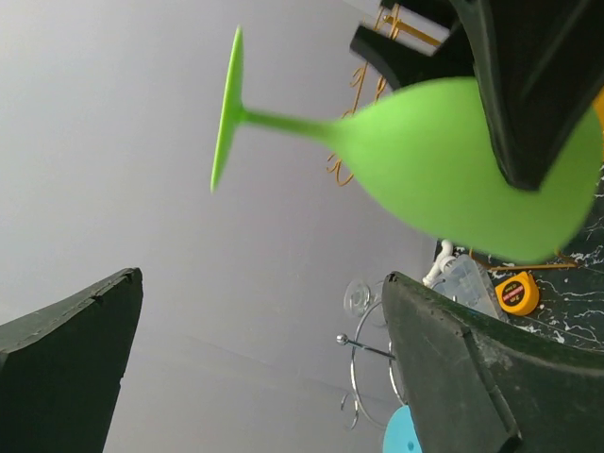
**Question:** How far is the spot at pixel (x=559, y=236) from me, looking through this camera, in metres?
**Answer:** 0.194

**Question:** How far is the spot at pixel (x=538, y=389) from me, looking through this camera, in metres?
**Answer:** 0.068

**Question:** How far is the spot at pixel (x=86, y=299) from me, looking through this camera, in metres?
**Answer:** 0.104

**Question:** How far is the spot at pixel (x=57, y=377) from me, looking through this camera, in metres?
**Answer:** 0.085

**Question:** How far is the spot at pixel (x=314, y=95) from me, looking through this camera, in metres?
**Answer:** 0.852

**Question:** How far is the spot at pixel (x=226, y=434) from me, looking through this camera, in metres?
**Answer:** 0.664

